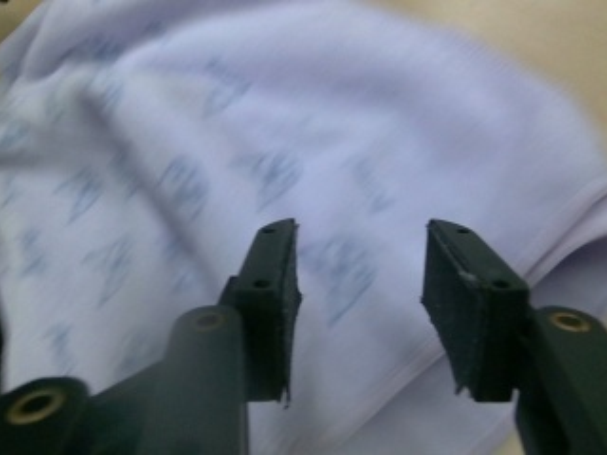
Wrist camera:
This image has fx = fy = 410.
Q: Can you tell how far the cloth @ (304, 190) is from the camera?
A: About 18.5 centimeters from the camera.
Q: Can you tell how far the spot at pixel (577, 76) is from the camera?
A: About 19.5 centimeters from the camera.
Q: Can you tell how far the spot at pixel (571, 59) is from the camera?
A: About 20.2 centimeters from the camera.
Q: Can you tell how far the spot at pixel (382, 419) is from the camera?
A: About 14.5 centimeters from the camera.
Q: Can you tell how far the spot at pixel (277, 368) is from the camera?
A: About 7.8 centimeters from the camera.
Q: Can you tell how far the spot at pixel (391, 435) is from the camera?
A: About 14.5 centimeters from the camera.
